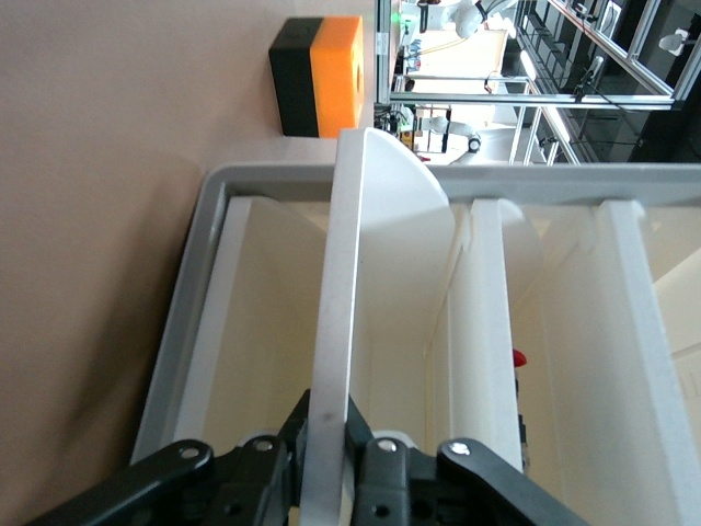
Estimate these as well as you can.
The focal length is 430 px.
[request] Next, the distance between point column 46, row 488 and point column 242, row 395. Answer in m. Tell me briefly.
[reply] The real-world distance between point column 46, row 488 and point column 242, row 395 is approximately 0.09 meters.
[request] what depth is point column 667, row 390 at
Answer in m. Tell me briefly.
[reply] Measured from the camera, point column 667, row 390 is 0.17 meters away.
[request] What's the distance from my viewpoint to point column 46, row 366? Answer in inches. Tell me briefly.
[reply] The estimated depth of point column 46, row 366 from the camera is 5 inches.
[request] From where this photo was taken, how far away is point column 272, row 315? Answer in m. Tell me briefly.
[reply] The z-distance from the camera to point column 272, row 315 is 0.26 meters.
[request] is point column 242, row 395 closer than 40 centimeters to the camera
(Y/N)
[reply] Y
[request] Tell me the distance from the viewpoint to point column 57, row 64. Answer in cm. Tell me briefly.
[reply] Point column 57, row 64 lies at roughly 13 centimeters from the camera.
